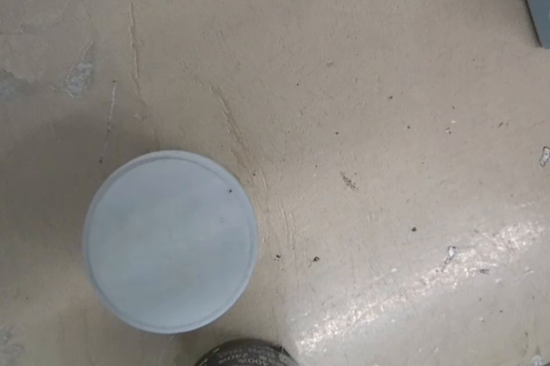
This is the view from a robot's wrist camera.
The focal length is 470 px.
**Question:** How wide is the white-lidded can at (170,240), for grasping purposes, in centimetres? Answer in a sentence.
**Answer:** In reality, the white-lidded can at (170,240) is 6.4 centimetres wide.

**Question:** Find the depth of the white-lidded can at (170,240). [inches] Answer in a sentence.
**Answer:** The white-lidded can at (170,240) appears at a camera distance of 7.0 inches.

